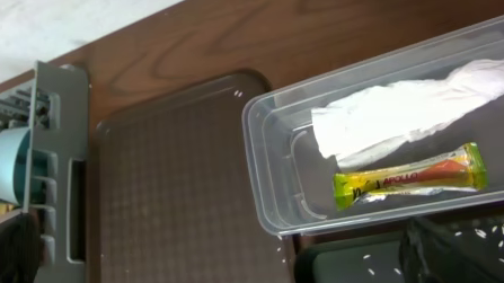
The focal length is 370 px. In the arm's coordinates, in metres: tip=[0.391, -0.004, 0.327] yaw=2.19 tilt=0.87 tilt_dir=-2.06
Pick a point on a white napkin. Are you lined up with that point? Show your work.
White napkin: pixel (390, 115)
Where the gripper would land, going straight down: (370, 239)
Offset right in the image ≈ 0.037 m
Offset up in the image ≈ 0.119 m
Image right, in the arm's axes = (cos(yaw), sin(yaw)) = (cos(2.19), sin(2.19)) = (-0.580, 0.814)
Image up, in the arm's axes = (-sin(yaw), cos(yaw)) = (-0.814, -0.580)
Move = offset right × image right + offset up × image up = 0.037 × (-0.580, 0.814) + 0.119 × (-0.814, -0.580) = (-0.118, -0.039) m
New position = tip + move = (0.391, -0.004) + (-0.118, -0.039) = (0.273, -0.043) m
Length of the move = √((-0.118)² + (-0.039)²) = 0.124 m
Lined up (within 0.02 m)? 0.124 ≥ 0.02, so no
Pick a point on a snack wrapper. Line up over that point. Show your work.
Snack wrapper: pixel (452, 171)
Where the gripper would land, going straight down: (370, 239)
Offset right in the image ≈ 0.081 m
Offset up in the image ≈ 0.060 m
Image right, in the arm's axes = (cos(yaw), sin(yaw)) = (cos(2.19), sin(2.19)) = (-0.580, 0.814)
Image up, in the arm's axes = (-sin(yaw), cos(yaw)) = (-0.814, -0.580)
Move = offset right × image right + offset up × image up = 0.081 × (-0.580, 0.814) + 0.060 × (-0.814, -0.580) = (-0.096, 0.031) m
New position = tip + move = (0.391, -0.004) + (-0.096, 0.031) = (0.295, 0.027) m
Length of the move = √((-0.096)² + 0.031²) = 0.101 m
Lined up before moving (within 0.02 m)? 0.101 ≥ 0.02, so no
